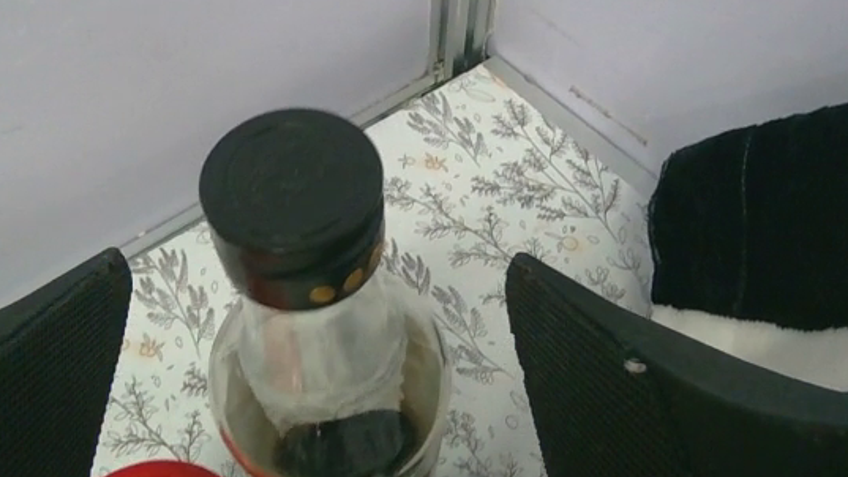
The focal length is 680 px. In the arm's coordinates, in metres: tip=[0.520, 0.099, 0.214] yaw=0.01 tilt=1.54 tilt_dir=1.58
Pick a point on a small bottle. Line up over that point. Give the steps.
Small bottle: pixel (329, 364)
Spot straight below the gripper: (320, 268)
Error right in the image ≈ 0.001 m
Error up in the image ≈ -0.018 m
Image right, in the arm's axes = (cos(yaw), sin(yaw)) = (cos(0.01), sin(0.01)) = (1.000, 0.010)
Image up, in the arm's axes = (-sin(yaw), cos(yaw)) = (-0.010, 1.000)
Move = error right × image right + error up × image up = 0.001 × (1.000, 0.010) + (-0.018) × (-0.010, 1.000) = (0.001, -0.018) m
New position = tip + move = (0.520, 0.099) + (0.001, -0.018) = (0.521, 0.081) m
Length of the move = √(0.001² + (-0.018)²) = 0.018 m
Lined up before moving (within 0.02 m)? 0.018 < 0.02, so yes
